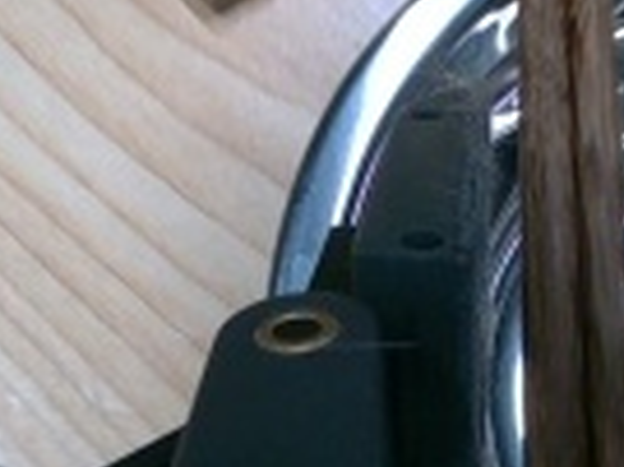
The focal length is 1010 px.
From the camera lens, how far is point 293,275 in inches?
4.03

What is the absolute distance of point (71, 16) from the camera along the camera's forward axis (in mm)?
189

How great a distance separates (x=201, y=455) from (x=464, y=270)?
24mm

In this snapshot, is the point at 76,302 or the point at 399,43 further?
the point at 76,302

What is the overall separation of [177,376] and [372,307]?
0.094 metres

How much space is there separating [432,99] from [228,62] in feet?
0.264

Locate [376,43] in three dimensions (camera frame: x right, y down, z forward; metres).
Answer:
(0.008, -0.024, 0.126)

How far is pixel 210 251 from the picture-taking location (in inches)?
6.80

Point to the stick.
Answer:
[561,53]

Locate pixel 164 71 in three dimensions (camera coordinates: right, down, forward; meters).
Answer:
(-0.025, -0.029, 0.184)

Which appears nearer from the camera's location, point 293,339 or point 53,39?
point 293,339

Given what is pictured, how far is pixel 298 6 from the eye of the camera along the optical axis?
0.615 ft

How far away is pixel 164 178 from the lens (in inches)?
6.99

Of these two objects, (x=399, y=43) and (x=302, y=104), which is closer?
(x=399, y=43)

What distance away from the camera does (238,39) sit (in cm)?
18.6

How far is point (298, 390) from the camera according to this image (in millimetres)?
69

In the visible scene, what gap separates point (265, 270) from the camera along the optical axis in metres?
0.171

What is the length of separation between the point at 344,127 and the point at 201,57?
0.070m
